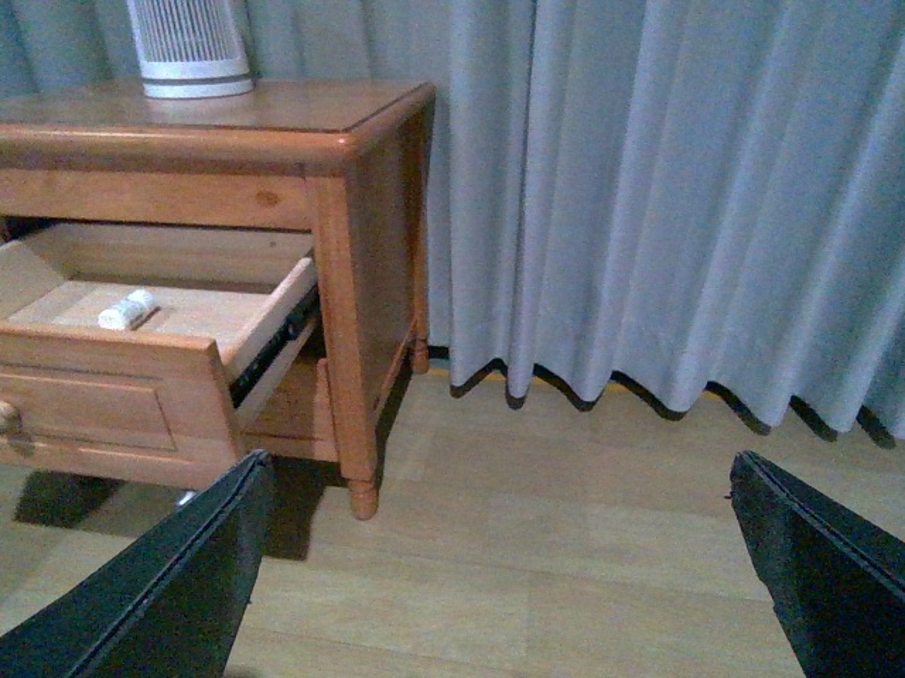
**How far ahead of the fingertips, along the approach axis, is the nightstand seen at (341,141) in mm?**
Along the tool axis, the nightstand seen at (341,141) sits beyond the tool tip by 418 mm.

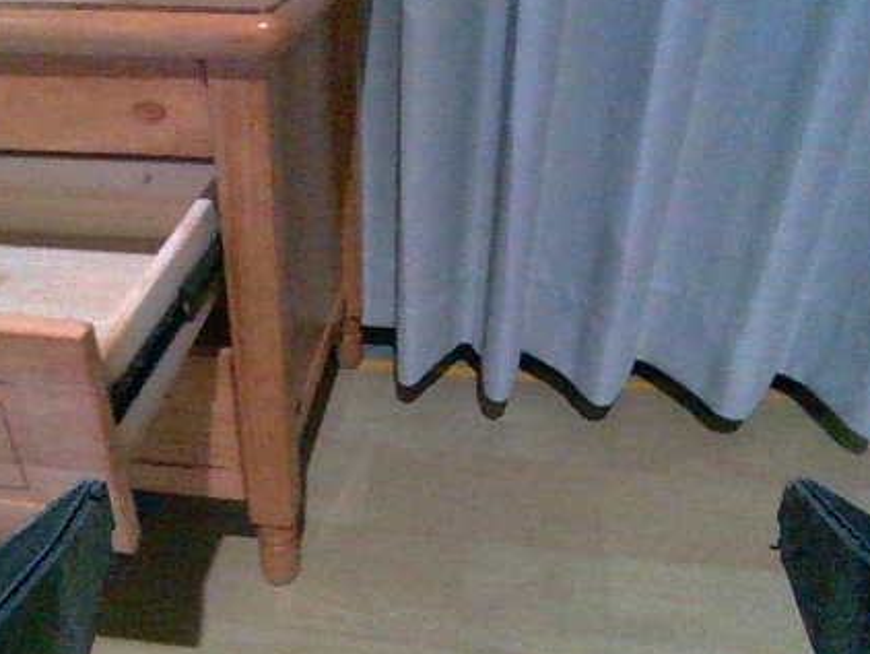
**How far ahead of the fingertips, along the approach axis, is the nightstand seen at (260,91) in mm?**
Along the tool axis, the nightstand seen at (260,91) sits beyond the tool tip by 427 mm.

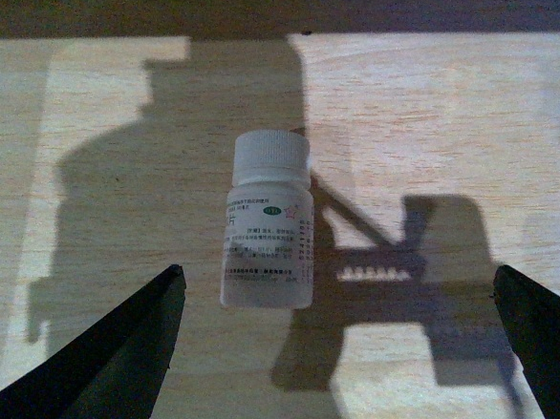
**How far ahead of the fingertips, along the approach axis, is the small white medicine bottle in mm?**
Along the tool axis, the small white medicine bottle sits beyond the tool tip by 22 mm.

